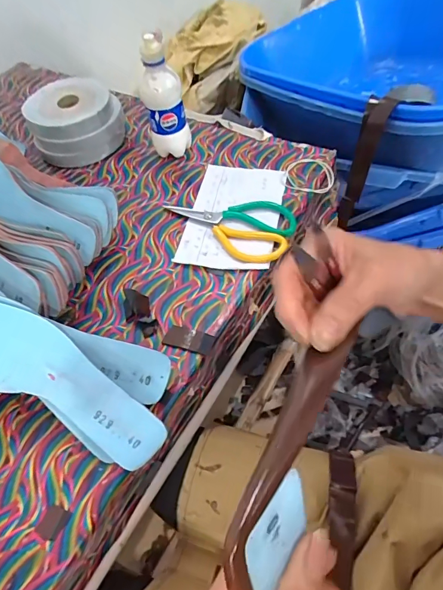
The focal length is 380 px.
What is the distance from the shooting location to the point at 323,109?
2.176 feet

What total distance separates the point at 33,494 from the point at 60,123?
0.507m

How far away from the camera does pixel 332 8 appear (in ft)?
2.861

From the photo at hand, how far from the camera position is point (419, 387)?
3.262 feet

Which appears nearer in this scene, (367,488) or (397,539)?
(397,539)

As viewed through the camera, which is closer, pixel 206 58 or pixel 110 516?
pixel 110 516

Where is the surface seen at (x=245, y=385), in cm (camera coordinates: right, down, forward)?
(6.8, 26.3, 110.9)

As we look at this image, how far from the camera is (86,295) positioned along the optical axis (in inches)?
19.74

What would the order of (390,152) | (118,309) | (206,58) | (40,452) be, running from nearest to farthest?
(40,452) < (118,309) < (390,152) < (206,58)

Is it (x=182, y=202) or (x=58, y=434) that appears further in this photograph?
(x=182, y=202)

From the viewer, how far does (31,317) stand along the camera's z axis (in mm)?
371

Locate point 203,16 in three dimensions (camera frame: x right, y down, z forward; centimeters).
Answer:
(-4.9, -78.2, 107.2)

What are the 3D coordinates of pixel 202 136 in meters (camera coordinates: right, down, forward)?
(-0.033, -0.270, 0.651)

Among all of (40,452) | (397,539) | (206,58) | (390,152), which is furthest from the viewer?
(206,58)

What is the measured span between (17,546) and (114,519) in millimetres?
89

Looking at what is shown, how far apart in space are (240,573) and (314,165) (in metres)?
0.556

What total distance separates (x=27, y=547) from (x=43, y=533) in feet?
0.054

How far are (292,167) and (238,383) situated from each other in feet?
2.280

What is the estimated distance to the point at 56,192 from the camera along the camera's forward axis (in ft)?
1.652

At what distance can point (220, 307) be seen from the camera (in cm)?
46.6

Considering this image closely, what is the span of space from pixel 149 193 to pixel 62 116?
0.592ft

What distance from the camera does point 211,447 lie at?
17.83 inches

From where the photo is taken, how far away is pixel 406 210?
2.366 ft
